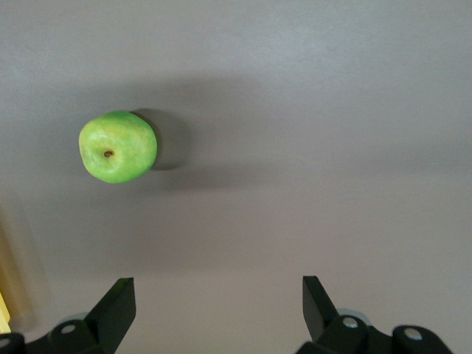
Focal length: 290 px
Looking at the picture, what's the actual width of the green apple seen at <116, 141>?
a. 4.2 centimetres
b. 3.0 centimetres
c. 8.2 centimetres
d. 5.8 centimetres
c
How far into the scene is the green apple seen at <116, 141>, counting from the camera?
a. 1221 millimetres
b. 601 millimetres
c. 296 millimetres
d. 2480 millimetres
c
